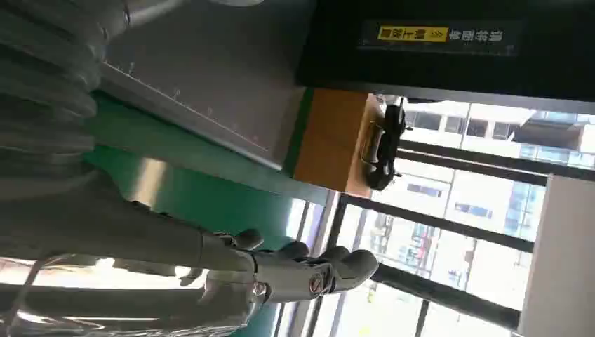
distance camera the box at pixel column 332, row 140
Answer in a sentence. The camera is 63.1 cm from the box at pixel column 332, row 140.
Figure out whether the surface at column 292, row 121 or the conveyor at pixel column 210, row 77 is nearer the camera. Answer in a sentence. It looks like the conveyor at pixel column 210, row 77 is nearer.
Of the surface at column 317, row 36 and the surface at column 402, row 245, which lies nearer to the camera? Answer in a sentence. The surface at column 317, row 36 is nearer.
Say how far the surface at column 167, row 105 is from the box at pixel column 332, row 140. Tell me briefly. ~38.4 cm
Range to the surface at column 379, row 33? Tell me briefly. About 46.1 cm from the camera.
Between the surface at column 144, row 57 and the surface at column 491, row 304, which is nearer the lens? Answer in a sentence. The closer one is the surface at column 144, row 57.
